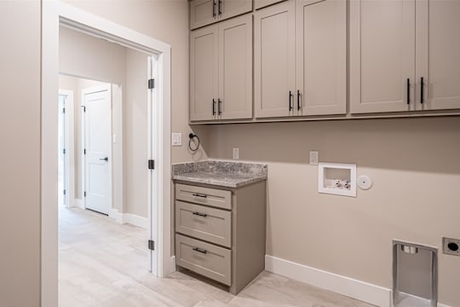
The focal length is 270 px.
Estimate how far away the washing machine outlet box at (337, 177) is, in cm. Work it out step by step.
Edge pixels: (317, 179), (356, 179)
Actual size ≈ 33.2 cm
Apparent size = 356 - 317 = 39 px
Distance = focal length * actual size / apparent size = 270 * 33.2 / 39 = 229.8 cm
